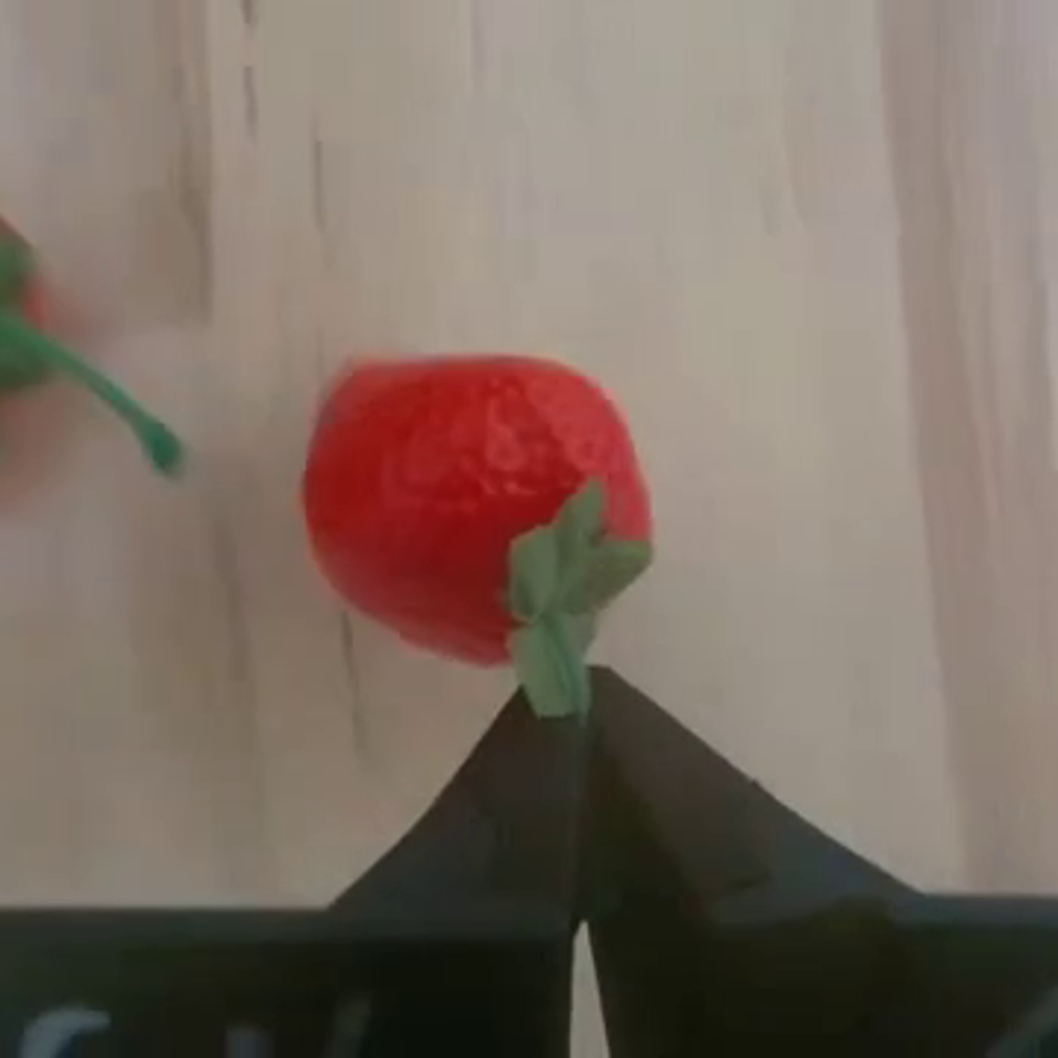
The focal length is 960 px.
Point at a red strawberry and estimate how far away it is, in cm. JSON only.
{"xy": [477, 504], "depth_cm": 10.5}
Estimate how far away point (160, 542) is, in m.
0.13
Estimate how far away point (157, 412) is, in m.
0.13
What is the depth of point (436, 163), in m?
0.14
